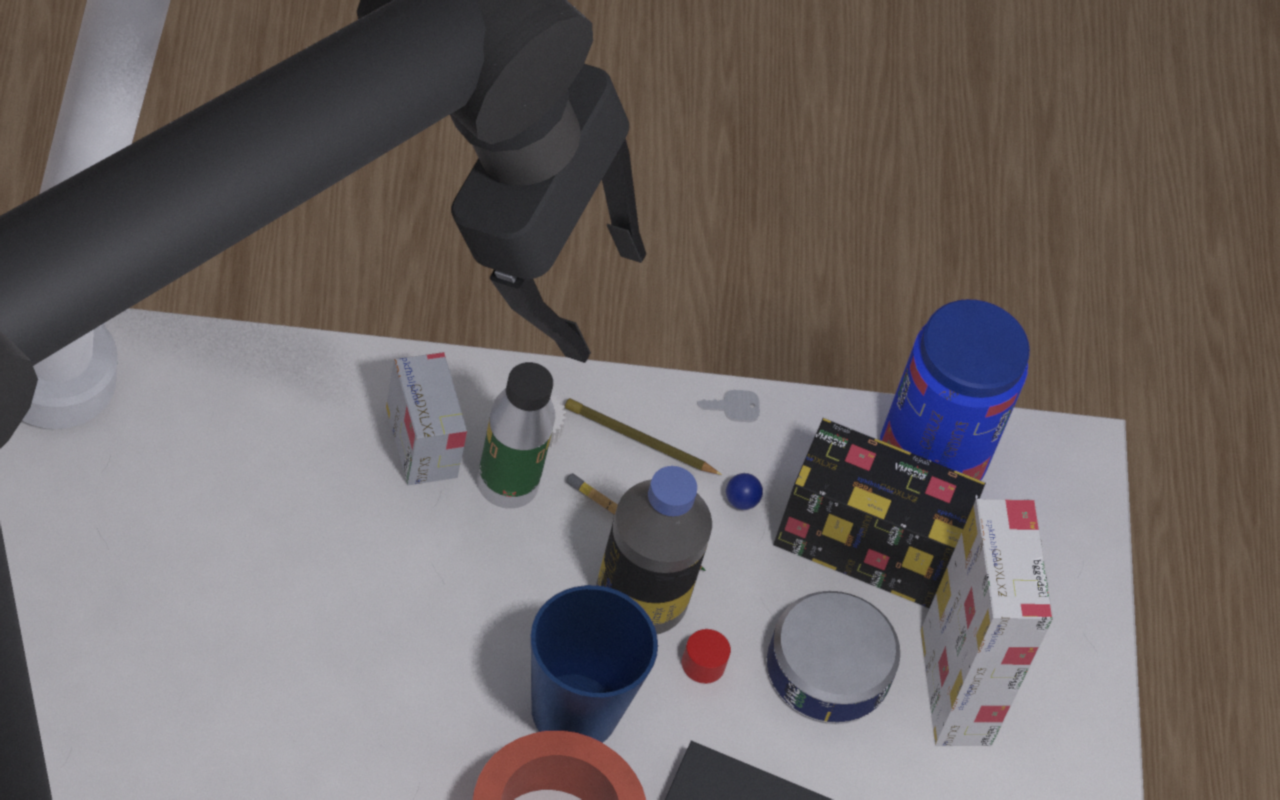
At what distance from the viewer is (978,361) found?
8.026ft

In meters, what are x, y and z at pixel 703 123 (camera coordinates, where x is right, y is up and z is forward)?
(0.062, 0.269, 3.602)

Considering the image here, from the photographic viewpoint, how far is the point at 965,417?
246.0cm

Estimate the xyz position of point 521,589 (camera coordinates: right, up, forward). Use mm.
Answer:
(-79, -126, 2460)

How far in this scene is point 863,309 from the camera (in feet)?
11.51

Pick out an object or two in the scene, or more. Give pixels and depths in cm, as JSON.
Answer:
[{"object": "cylinder", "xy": [706, 656], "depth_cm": 242.7}, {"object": "box", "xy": [426, 418], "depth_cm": 245.1}]

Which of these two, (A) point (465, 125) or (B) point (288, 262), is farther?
(B) point (288, 262)

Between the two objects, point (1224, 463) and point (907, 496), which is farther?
point (1224, 463)

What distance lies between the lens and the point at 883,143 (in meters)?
3.62

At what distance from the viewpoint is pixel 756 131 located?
11.831ft

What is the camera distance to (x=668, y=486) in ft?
7.73

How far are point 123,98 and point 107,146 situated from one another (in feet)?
0.15

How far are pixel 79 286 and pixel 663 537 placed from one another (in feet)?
2.61

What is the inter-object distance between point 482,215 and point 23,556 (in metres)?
0.55

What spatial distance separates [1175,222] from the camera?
362.2cm

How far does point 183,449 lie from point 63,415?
0.08 metres

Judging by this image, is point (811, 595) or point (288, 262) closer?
point (811, 595)

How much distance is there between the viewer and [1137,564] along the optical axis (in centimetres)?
339.3
